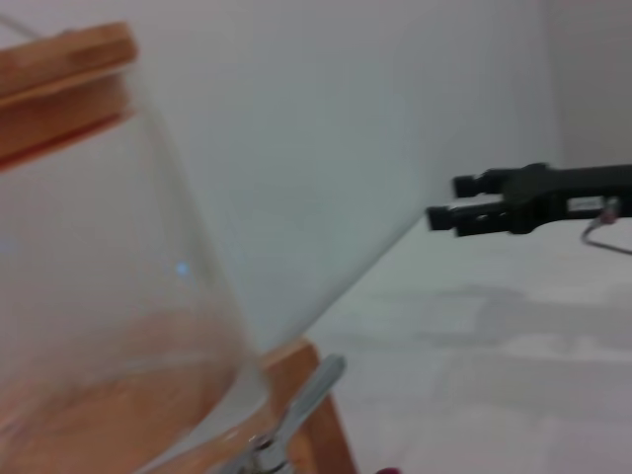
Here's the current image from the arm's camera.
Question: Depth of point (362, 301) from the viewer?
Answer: 639mm.

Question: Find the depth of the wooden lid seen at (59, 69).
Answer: 189mm.

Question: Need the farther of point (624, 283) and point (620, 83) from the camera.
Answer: Point (620, 83).

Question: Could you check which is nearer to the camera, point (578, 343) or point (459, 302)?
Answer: Point (578, 343).

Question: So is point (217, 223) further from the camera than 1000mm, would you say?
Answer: No.

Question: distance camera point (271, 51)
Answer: 555mm.

